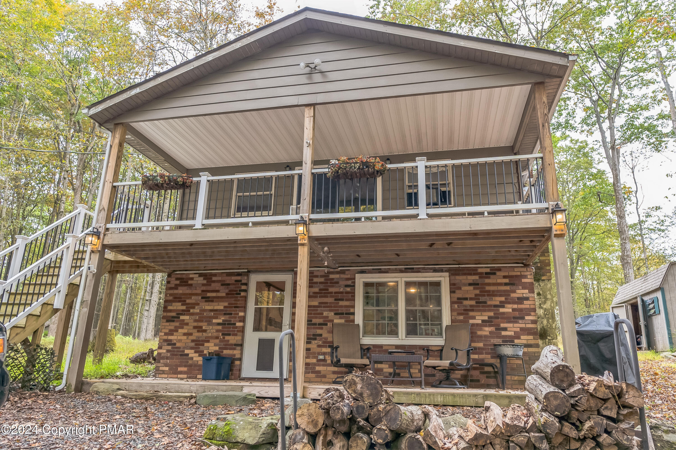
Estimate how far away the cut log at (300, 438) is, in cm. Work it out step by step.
Opposite edges: (288, 440), (314, 440)
True size ≈ 21.1 cm
Size in pixels = 314 − 288 = 26 px
Focal length ≈ 430 px
Distance = focal length × true size ÷ size in pixels = 430 × 21.1 ÷ 26 = 349.0 cm
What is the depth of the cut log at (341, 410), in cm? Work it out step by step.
Opposite edges: (330, 410), (351, 410)
True size ≈ 17.4 cm
Size in pixels = 351 − 330 = 21 px
Distance = focal length × true size ÷ size in pixels = 430 × 17.4 ÷ 21 = 356.3 cm
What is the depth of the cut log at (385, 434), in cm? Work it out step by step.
Opposite edges: (371, 435), (397, 434)
True size ≈ 21.0 cm
Size in pixels = √((397 − 371)² + (435 − 434)²) = 26 px
Distance = focal length × true size ÷ size in pixels = 430 × 21.0 ÷ 26 = 347.3 cm
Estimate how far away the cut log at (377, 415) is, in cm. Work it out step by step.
Opposite edges: (377, 404), (373, 426)
True size ≈ 18.5 cm
Size in pixels = √((377 − 373)² + (426 − 404)²) = 22 px
Distance = focal length × true size ÷ size in pixels = 430 × 18.5 ÷ 22 = 361.6 cm
